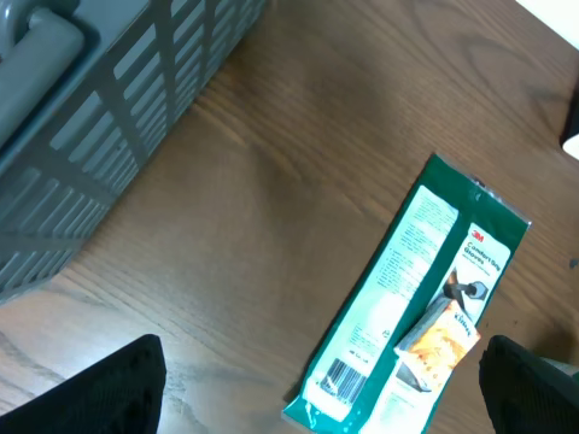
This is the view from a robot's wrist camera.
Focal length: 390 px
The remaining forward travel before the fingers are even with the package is 24.4cm.
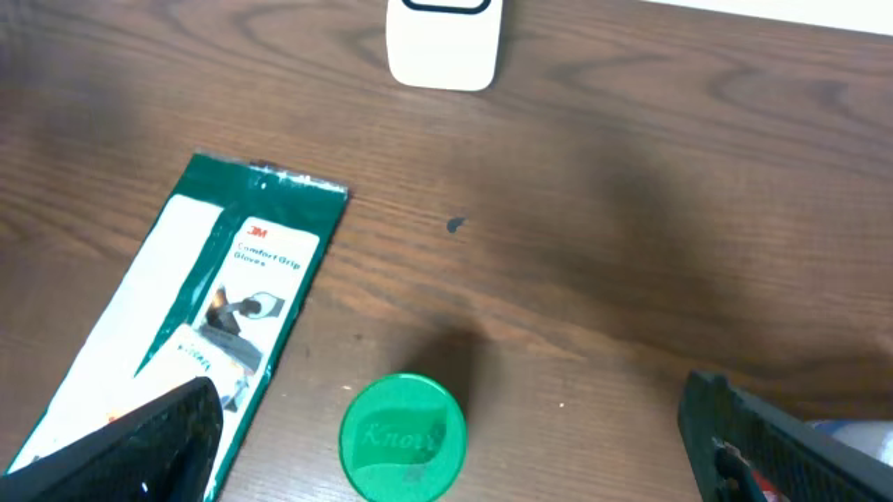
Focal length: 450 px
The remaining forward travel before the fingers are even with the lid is 9.5cm.
